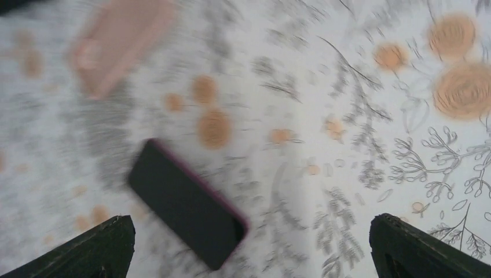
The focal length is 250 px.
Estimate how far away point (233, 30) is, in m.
0.235
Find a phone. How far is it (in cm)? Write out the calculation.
Pixel: (201, 217)
Endpoints: (138, 157), (234, 249)
Span in the image = √((234 − 138)² + (249 − 157)²) = 133 px
Actual span ≈ 14.3 cm
Depth = focal length × actual span / span in the image = 250 × 14.3 / 133 = 26.9 cm
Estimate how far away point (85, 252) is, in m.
0.068
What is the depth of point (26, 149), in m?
0.370
